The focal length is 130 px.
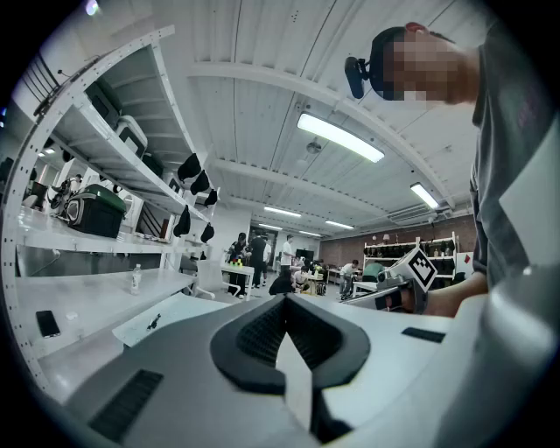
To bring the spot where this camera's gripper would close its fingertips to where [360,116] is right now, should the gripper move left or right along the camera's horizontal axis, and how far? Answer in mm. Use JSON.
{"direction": "right", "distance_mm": 877}

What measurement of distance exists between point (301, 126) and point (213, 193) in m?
1.351

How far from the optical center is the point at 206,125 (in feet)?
5.417

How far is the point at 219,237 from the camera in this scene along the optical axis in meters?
4.838

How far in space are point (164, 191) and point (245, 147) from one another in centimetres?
190.6

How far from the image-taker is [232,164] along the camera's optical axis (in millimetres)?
2618

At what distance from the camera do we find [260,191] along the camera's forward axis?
149.51 inches

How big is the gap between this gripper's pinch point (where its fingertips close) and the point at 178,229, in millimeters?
1221

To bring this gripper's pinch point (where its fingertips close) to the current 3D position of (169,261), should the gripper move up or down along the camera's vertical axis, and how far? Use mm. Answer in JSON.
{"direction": "down", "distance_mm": 485}

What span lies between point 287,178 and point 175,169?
7.072 feet

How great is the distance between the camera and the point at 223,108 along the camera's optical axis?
54.43 inches

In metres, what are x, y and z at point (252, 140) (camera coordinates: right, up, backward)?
(-0.498, 1.460, -1.995)

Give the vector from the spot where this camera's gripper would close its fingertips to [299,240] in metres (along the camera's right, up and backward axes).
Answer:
(0.711, -0.526, -5.055)

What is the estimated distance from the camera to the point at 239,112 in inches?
57.47

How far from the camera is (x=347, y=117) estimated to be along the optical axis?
4.197 ft

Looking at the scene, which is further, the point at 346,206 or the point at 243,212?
the point at 243,212

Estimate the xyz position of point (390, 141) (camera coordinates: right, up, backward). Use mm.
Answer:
(1396, 1082, -1223)

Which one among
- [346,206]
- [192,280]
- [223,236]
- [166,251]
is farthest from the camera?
[223,236]

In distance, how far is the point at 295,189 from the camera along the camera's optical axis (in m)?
3.355

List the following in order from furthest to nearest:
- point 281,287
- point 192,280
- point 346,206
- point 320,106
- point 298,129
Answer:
1. point 346,206
2. point 281,287
3. point 298,129
4. point 192,280
5. point 320,106

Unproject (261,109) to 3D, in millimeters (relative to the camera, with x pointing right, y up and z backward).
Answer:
(-271, 1547, -1411)

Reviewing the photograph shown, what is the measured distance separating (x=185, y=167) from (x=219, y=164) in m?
2.021

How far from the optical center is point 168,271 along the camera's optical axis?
1460mm

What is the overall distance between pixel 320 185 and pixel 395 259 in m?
2.963

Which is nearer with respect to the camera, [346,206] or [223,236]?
[346,206]

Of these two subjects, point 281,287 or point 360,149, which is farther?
point 281,287

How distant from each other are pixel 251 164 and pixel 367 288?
11.230 feet
